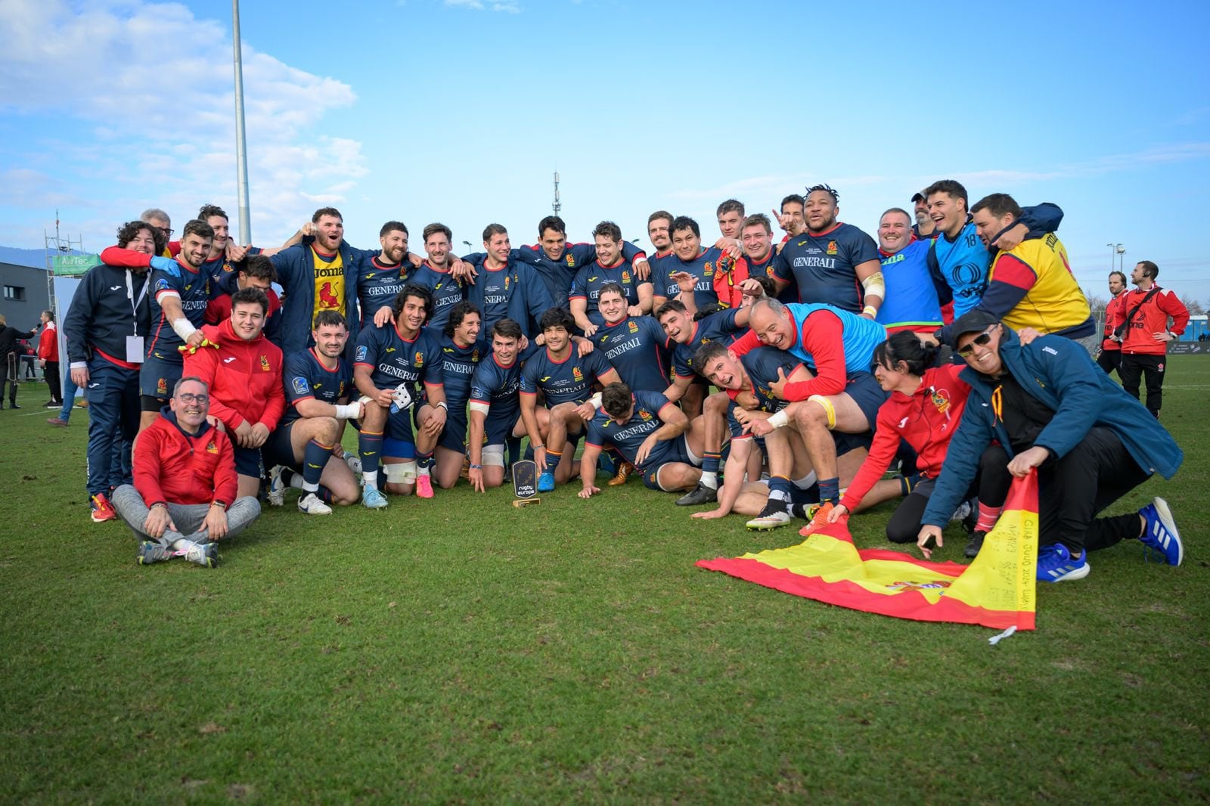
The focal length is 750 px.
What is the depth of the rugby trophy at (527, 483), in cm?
579.3
